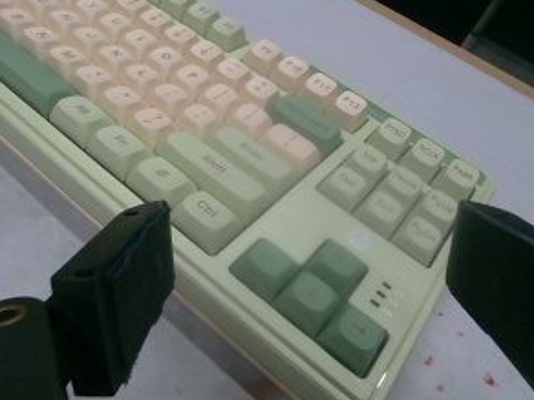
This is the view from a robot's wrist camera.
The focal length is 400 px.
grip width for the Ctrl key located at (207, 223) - 23 mm.
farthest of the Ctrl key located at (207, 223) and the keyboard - The keyboard.
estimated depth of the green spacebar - 167 mm.
